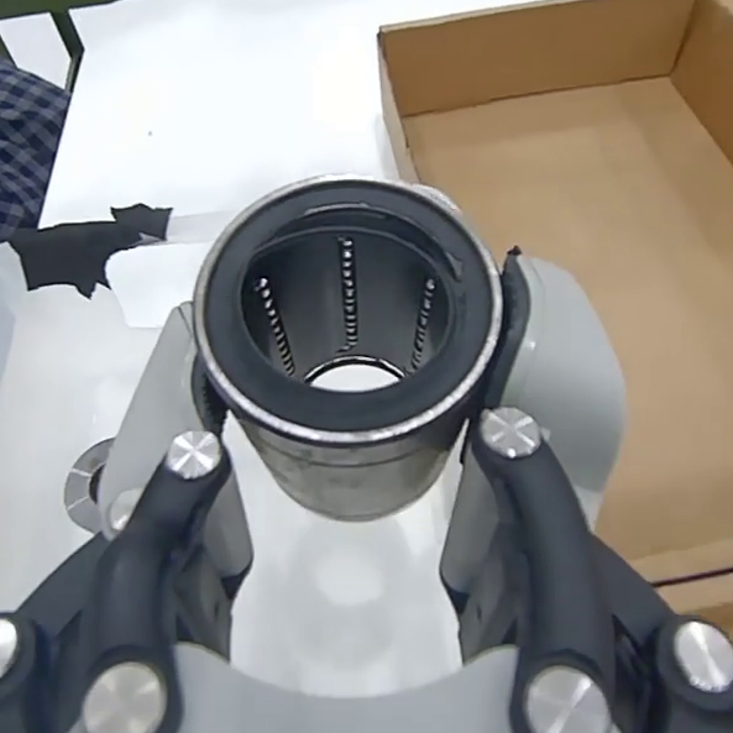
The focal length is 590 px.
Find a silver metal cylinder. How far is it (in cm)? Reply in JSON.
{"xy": [346, 302], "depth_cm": 13.5}
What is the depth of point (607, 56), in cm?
38.9
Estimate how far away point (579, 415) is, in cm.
9.7
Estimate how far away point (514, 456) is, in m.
0.086
